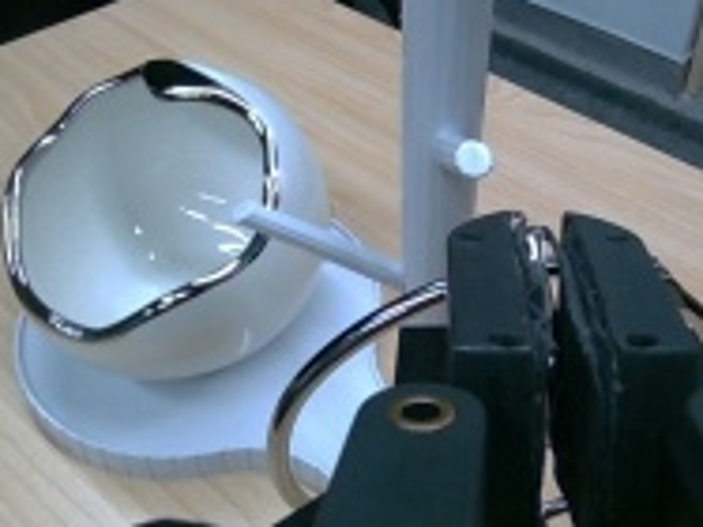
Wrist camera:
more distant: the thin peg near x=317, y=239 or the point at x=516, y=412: The thin peg near x=317, y=239.
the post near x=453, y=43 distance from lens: 6.8 inches.
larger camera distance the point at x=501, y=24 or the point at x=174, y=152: The point at x=501, y=24.
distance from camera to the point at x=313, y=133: 20.8 inches.
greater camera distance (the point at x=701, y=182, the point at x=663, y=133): The point at x=663, y=133.
